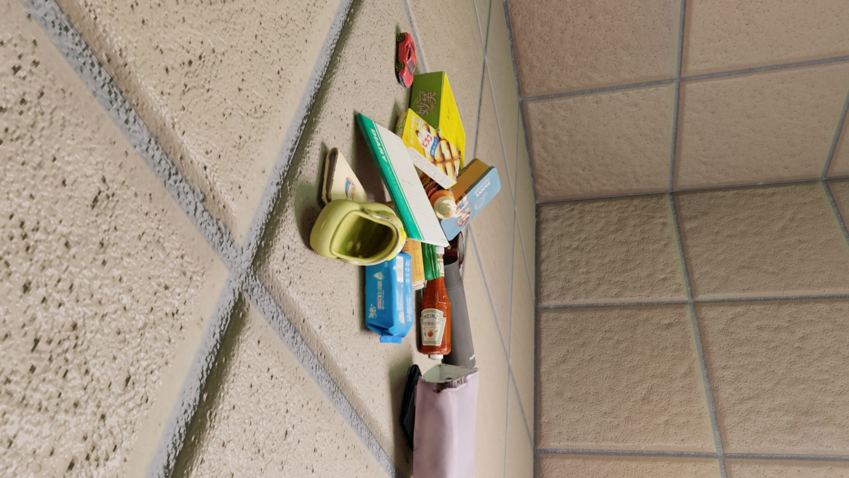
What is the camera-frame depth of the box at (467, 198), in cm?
126.4
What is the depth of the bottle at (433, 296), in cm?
116.0
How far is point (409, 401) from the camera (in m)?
1.06
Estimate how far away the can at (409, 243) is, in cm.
99.6
